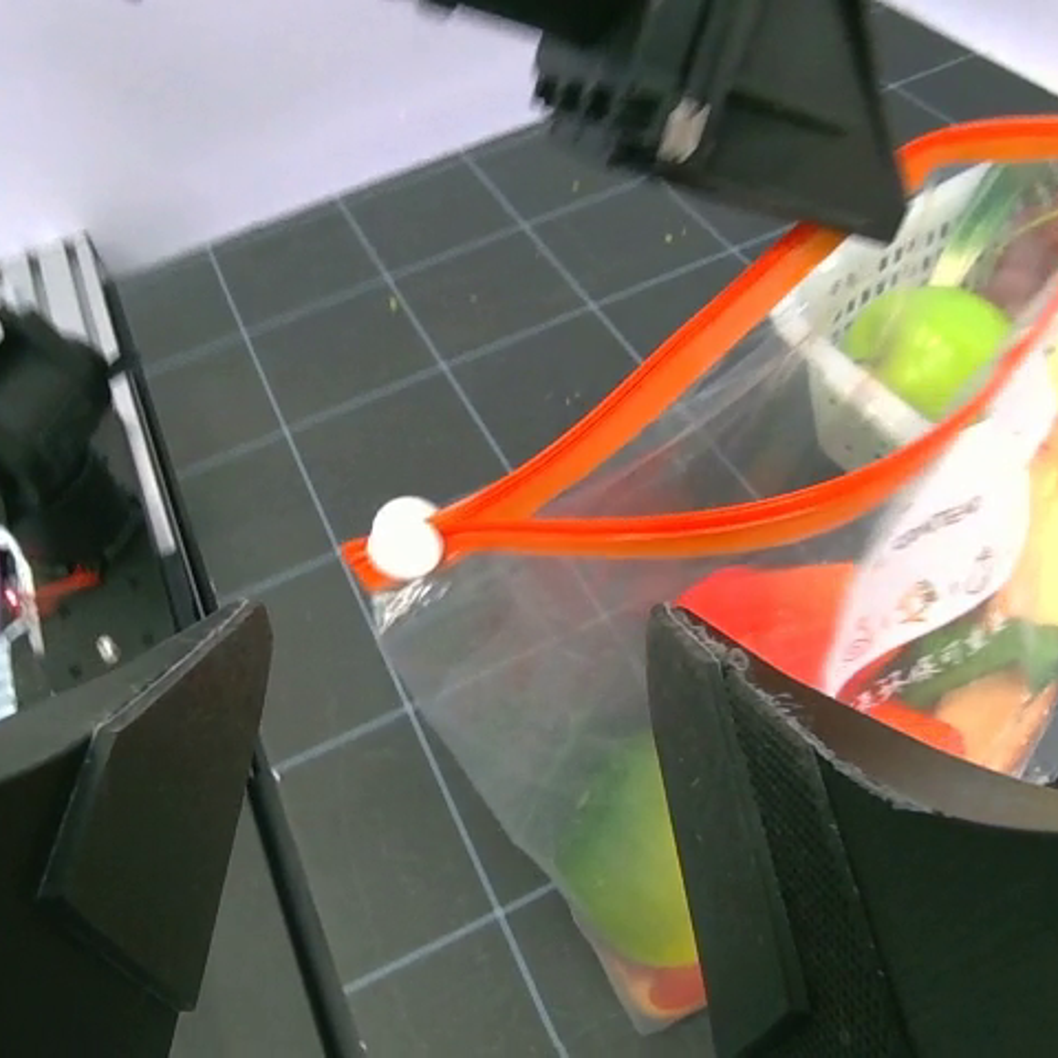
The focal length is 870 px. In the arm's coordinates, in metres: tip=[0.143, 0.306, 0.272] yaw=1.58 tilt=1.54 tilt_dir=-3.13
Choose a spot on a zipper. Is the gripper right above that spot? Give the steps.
Zipper: at (492, 519)
Spot straight below the gripper: (542, 956)
Gap right in the picture ≈ 0.005 m (measured parallel to the ground, though from here the point appears left of the landing spot)
Gap up in the picture ≈ 0.043 m
Picture right, in the arm's axes = (cos(yaw), sin(yaw)) = (cos(1.58), sin(1.58)) = (-0.009, 1.000)
Picture up, in the arm's axes = (-sin(yaw), cos(yaw)) = (-1.000, -0.009)
Move = gap right × picture right + gap up × picture up = 0.005 × (-0.009, 1.000) + 0.043 × (-1.000, -0.009) = (-0.043, 0.005) m
Goal = tip + move = (0.143, 0.306) + (-0.043, 0.005) = (0.100, 0.311) m
Distance to move = √((-0.043)² + 0.005²) = 0.043 m
Lined up (within 0.02 m)? 0.043 ≥ 0.02, so no
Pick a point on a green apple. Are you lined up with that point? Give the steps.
Green apple: at (922, 340)
Spot straight below the gripper: (542, 956)
Gap right in the picture ≈ 0.189 m
Gap up in the picture ≈ 0.227 m
Picture right, in the arm's axes = (cos(yaw), sin(yaw)) = (cos(1.58), sin(1.58)) = (-0.009, 1.000)
Picture up, in the arm's axes = (-sin(yaw), cos(yaw)) = (-1.000, -0.009)
Move = gap right × picture right + gap up × picture up = 0.189 × (-0.009, 1.000) + 0.227 × (-1.000, -0.009) = (-0.229, 0.187) m
Goal = tip + move = (0.143, 0.306) + (-0.229, 0.187) = (-0.086, 0.493) m
Distance to move = √((-0.229)² + 0.187²) = 0.296 m
Lined up (within 0.02 m)? 0.296 ≥ 0.02, so no
